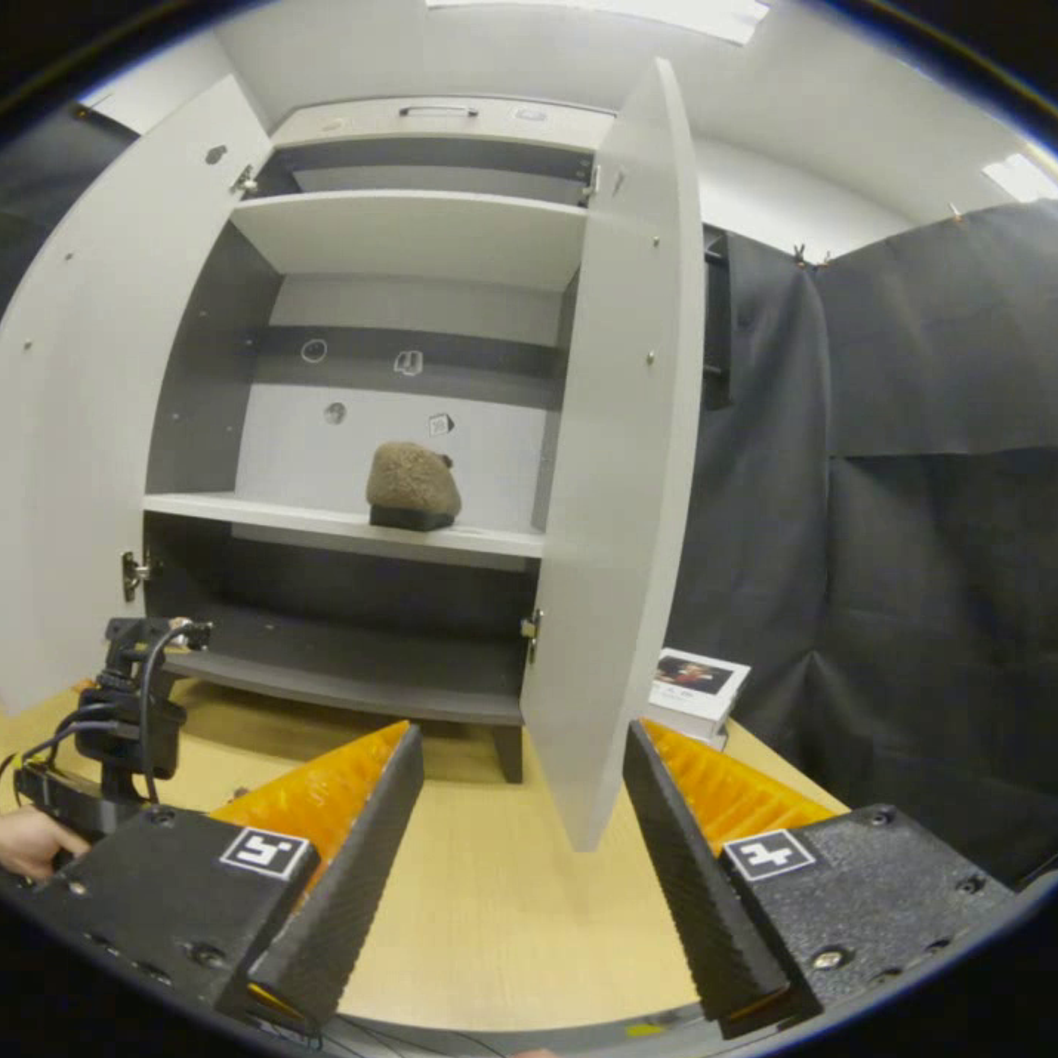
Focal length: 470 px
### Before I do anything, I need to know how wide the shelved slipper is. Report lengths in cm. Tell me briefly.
8.3cm or so.

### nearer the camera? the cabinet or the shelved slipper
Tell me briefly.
I'd say the shelved slipper.

